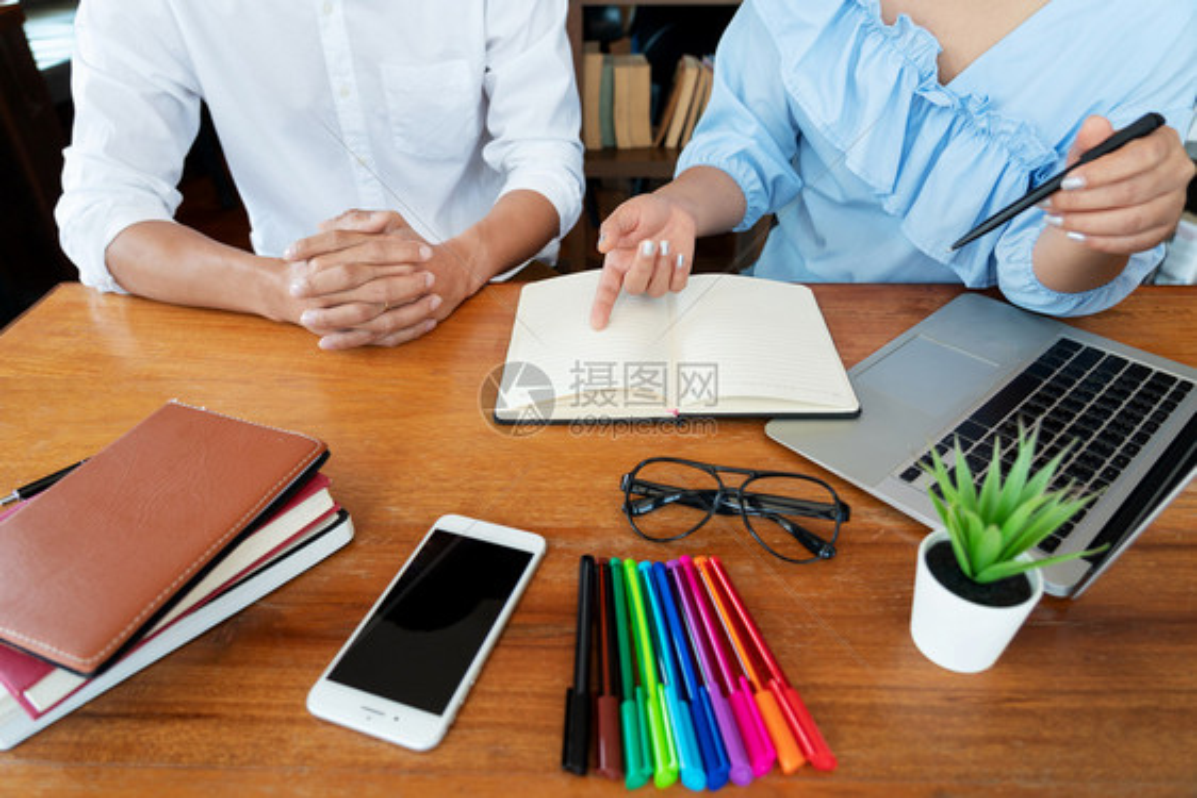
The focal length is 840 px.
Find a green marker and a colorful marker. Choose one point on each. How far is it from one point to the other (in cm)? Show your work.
Green marker: at (650, 686), depth ≈ 46.2 cm
Colorful marker: at (631, 692), depth ≈ 46.1 cm
Difference in the image plane ≈ 1.1 cm
Depth difference = 46.2 - 46.1 = 0.1 cm
Distance = √(difference in the image plane² + depth difference²) = √(1.1² + 0.1²) = 1.1 cm
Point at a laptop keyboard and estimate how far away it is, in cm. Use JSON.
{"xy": [1066, 418], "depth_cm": 64.5}
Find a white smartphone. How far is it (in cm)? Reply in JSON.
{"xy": [429, 633], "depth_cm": 49.8}
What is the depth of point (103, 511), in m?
0.505
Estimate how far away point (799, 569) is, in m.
0.545
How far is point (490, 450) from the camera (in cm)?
64.6
